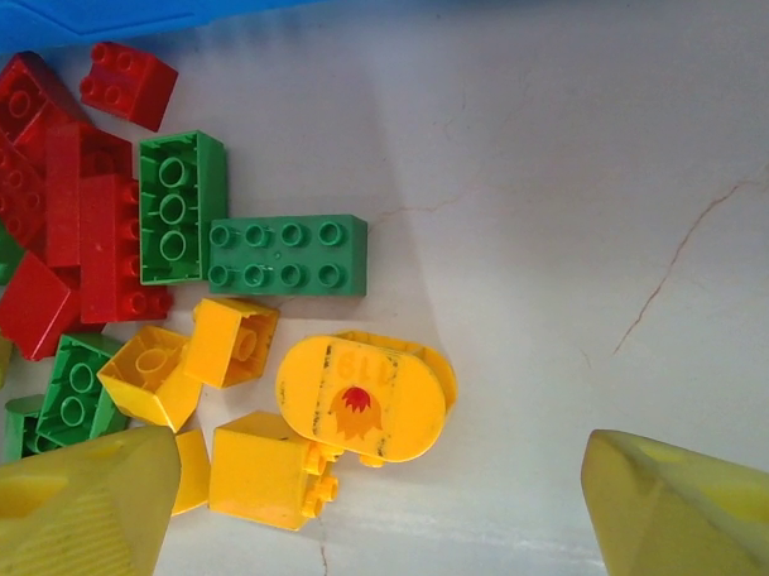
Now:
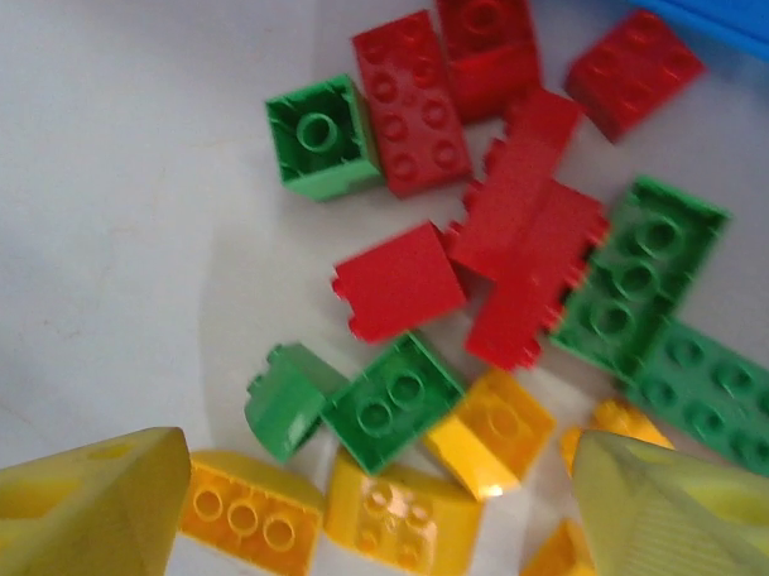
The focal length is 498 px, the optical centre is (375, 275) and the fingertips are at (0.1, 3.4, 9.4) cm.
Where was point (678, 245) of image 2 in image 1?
[182, 170]
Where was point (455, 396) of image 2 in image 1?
[106, 361]
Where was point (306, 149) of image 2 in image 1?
out of view
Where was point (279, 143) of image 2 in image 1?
out of view
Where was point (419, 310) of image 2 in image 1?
[51, 315]
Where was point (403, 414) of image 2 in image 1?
[90, 397]
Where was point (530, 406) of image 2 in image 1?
[169, 336]
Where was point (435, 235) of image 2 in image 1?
[36, 258]
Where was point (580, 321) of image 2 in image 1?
[157, 258]
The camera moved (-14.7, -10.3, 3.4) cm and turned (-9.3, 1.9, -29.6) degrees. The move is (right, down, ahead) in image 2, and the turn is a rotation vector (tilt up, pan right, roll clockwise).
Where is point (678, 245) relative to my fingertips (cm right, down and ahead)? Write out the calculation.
Match in image 1: (182, 170)
Lens distortion: small
Corrected for the turn = (182, 170) rotated by (9.3, -1.9, 29.6) degrees = (255, -11)
Parallax in x = 255 - 678 = -423 px
Pixels from centre = 255 - 375 = -120 px
Depth = (focal length * move right - pixels from centre * move ahead) / parallax = (498 * (-14.7) - (-120) * 3.4) / (-423) = (-7320.6 - (-408)) / (-423) = -6912.6 / (-423) = 16.3 cm
Right of the camera: about 10.1 cm
Down from the camera: about -1.0 cm
From the fingertips = (right, down, depth) - fingertips = (10.1, -1.0, 16.3) - (0.1, 3.4, 9.4) = (10.0, -4.4, 6.9) cm
Would closing now pinch that exact spot? no
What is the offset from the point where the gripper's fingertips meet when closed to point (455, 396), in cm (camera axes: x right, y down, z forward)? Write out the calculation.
Match in image 1: (106, 361)
Lens distortion: small
Corrected for the turn = (106, 361) rotated by (9.3, -1.9, 29.6) degrees = (96, 132)
Parallax in x = 96 - 455 = -359 px
Pixels from centre = 96 - 375 = -279 px
Depth = (focal length * move right - pixels from centre * move ahead) / parallax = (498 * (-14.7) - (-279) * 3.4) / (-359) = (-7320.6 - (-948.6)) / (-359) = -6372 / (-359) = 17.7 cm
Right of the camera = (x - centre x) * depth / focal length = (455 - 375) * 17.7 / 498 = 2.8 cm
Down from the camera = (y - centre y) * depth / focal length = (396 - 275) * 17.7 / 498 = 4.3 cm
From the fingertips = (right, down, depth) - fingertips = (2.8, 4.3, 17.7) - (0.1, 3.4, 9.4) = (2.7, 0.9, 8.3) cm
Would closing now pinch that exact spot? no
